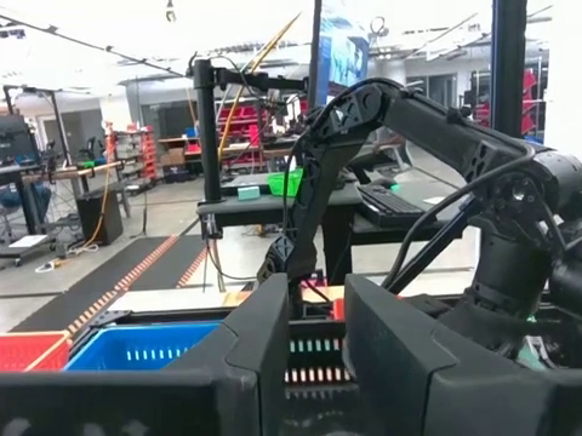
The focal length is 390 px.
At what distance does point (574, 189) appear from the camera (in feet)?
1.07

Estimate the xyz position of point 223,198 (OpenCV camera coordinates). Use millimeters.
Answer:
(-201, -59, 1163)

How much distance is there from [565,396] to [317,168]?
1.638 ft

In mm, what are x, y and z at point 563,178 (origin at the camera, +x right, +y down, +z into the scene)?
(217, -31, 316)

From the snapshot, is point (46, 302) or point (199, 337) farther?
point (46, 302)

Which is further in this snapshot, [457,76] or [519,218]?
[457,76]

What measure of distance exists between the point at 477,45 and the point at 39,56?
5360 mm

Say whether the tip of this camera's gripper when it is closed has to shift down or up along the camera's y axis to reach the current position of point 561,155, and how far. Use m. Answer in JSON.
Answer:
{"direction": "up", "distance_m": 0.072}

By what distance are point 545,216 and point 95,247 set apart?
14.173 ft

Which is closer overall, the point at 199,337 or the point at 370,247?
the point at 199,337

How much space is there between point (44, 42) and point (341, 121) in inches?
218.58

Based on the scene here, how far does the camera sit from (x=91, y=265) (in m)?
3.51

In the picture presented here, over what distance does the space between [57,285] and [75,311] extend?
2.098 feet

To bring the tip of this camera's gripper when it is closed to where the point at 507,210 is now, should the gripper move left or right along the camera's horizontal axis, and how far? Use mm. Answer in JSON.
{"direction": "right", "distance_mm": 170}

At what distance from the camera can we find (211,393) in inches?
1.38

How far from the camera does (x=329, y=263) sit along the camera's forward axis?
1.13 metres

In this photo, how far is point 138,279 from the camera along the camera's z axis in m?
3.11

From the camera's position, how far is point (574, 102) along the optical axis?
3560mm

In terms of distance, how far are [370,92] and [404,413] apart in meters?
0.41

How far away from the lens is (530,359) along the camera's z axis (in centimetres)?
55.4

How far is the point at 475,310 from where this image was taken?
35.8 cm

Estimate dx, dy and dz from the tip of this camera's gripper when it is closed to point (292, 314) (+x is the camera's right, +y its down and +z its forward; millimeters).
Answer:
(-5, 149, 580)

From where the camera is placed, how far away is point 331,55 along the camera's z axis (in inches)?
38.09

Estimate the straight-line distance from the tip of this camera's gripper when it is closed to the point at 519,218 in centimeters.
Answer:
27.5

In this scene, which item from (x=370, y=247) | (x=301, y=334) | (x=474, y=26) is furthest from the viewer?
(x=474, y=26)

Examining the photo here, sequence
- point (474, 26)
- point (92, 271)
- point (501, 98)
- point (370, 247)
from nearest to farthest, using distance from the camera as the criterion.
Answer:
point (501, 98) → point (370, 247) → point (92, 271) → point (474, 26)

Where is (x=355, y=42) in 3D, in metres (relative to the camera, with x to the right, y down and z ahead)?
(0.193, -0.526, 1.184)
